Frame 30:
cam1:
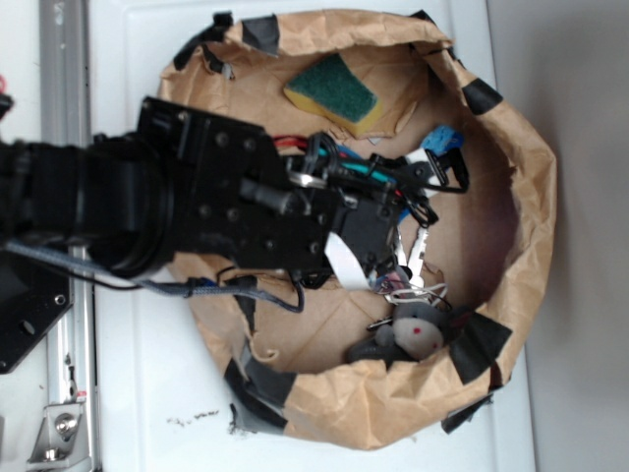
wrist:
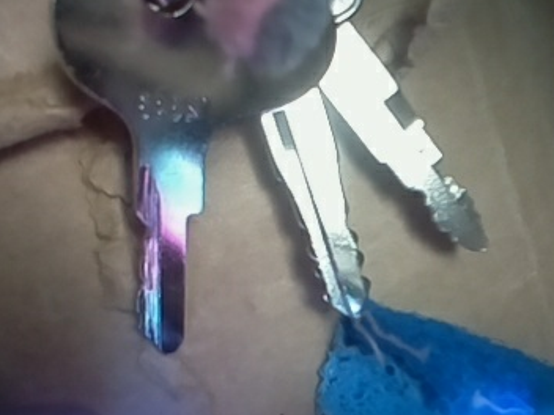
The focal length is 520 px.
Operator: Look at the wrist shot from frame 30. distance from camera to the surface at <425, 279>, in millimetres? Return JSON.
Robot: {"answer_mm": 65}
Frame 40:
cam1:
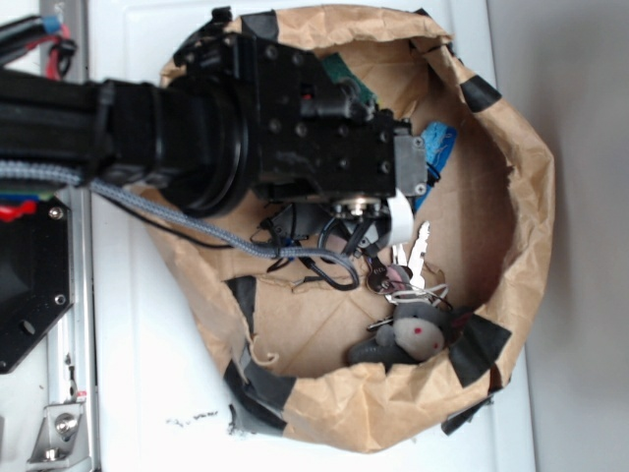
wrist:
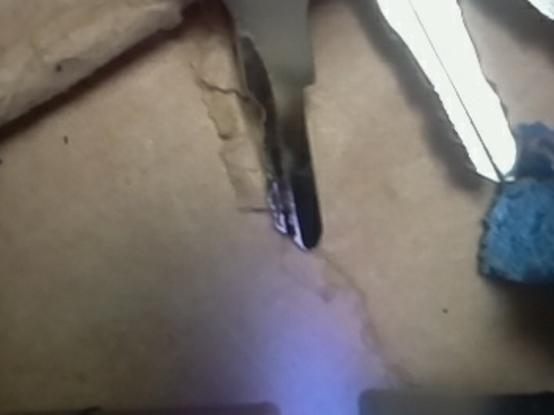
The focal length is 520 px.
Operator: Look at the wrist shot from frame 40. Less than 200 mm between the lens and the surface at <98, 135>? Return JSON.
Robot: {"answer": true}
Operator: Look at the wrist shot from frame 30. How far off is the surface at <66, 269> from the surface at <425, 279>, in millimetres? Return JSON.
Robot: {"answer_mm": 43}
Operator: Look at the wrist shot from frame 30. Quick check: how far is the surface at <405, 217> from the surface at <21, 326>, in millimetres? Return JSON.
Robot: {"answer_mm": 46}
